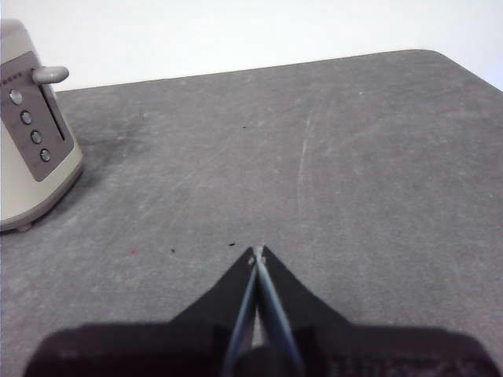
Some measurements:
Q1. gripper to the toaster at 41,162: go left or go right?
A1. Left

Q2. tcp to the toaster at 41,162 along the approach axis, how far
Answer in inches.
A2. 9.4 in

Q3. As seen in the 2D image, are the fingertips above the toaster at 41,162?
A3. No

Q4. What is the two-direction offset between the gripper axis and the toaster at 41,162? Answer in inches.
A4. 8.6 in to the left; 1.4 in down

